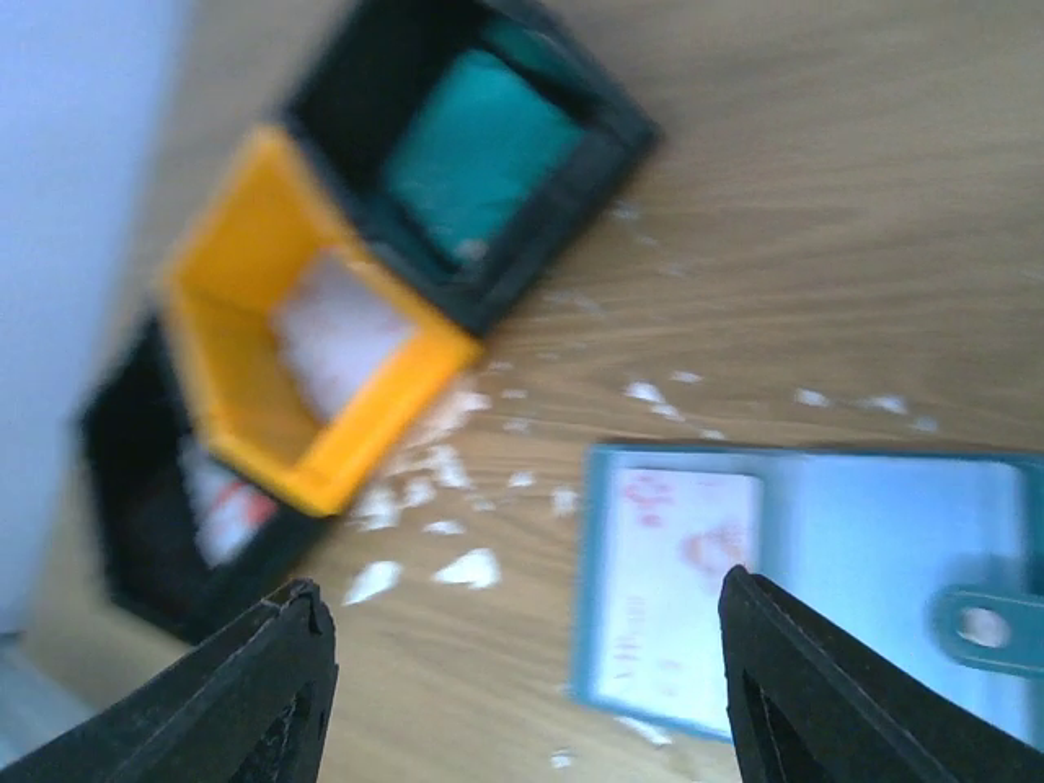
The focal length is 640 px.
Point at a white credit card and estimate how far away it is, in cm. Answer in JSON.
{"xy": [679, 529], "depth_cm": 23.8}
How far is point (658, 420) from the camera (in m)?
0.267
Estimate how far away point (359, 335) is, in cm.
36.4
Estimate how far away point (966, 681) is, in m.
0.182
